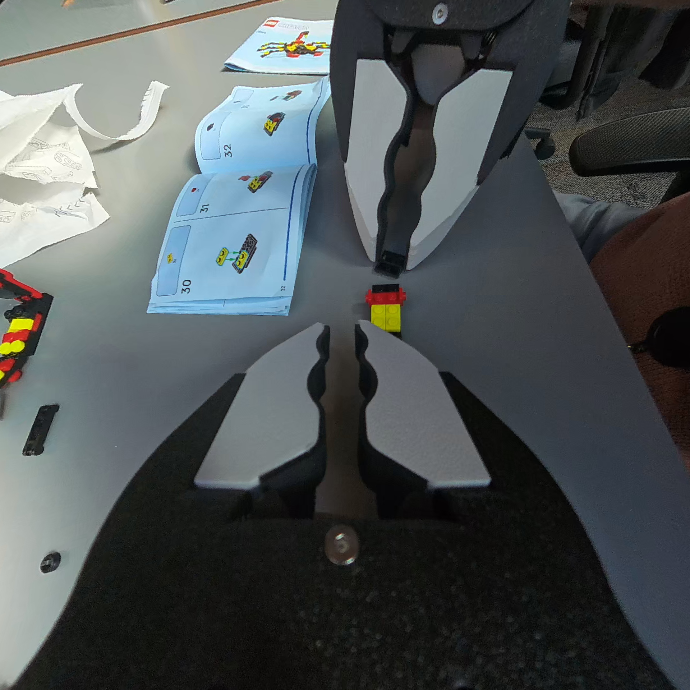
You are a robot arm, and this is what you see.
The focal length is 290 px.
Checking: how far is the spot at x=379, y=294 from my camera right now?
[A] 0.165 m
[B] 0.116 m
[A] 0.165 m
Checking: how far is the spot at x=546, y=365 from my camera right now?
[A] 0.148 m
[B] 0.281 m
[C] 0.532 m
[A] 0.148 m
Checking: how far is the spot at x=168, y=404 from my camera right now?
[A] 0.046 m
[B] 0.169 m
[C] 0.024 m
[D] 0.088 m
[B] 0.169 m
Checking: how far is the spot at x=381, y=234 from my camera right now?
[A] 0.082 m
[B] 0.170 m
[B] 0.170 m
Checking: how far is the spot at x=395, y=235 from my camera right now?
[A] 0.195 m
[B] 0.104 m
[A] 0.195 m
Checking: how far is the spot at x=512, y=163 from my camera right now?
[A] 0.206 m
[B] 0.320 m
[A] 0.206 m
